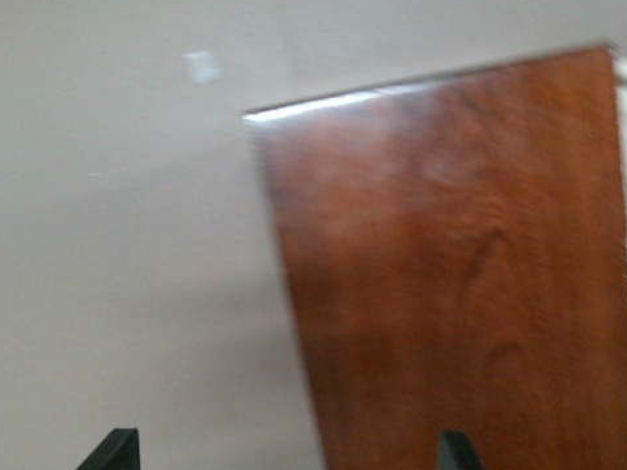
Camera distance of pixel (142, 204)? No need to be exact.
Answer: 57 centimetres
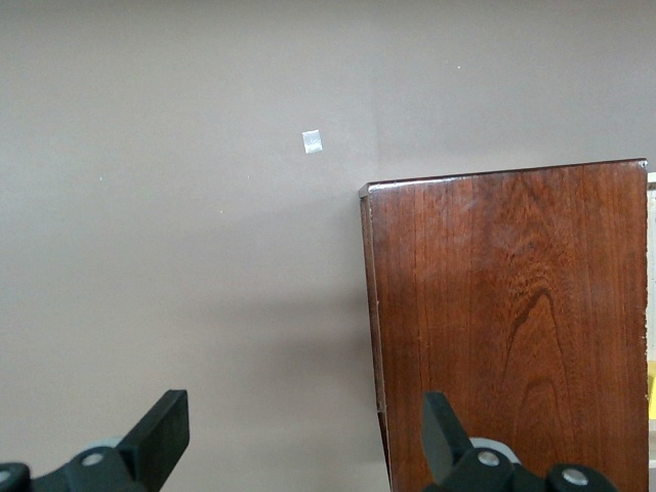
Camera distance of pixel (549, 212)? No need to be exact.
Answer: 37 centimetres
